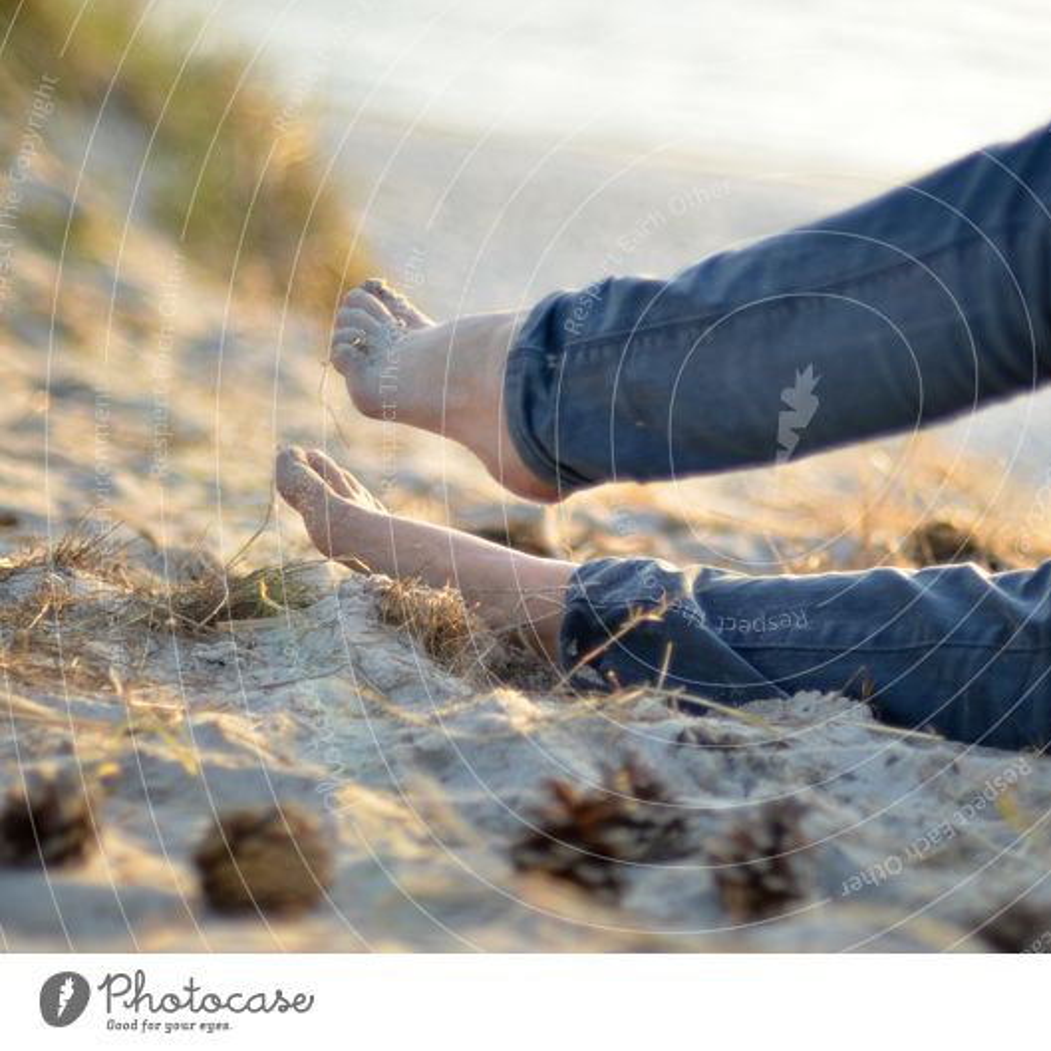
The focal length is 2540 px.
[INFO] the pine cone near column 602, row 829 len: 0.09 meters
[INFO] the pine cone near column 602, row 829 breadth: 0.05 meters
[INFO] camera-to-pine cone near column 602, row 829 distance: 1.24 meters
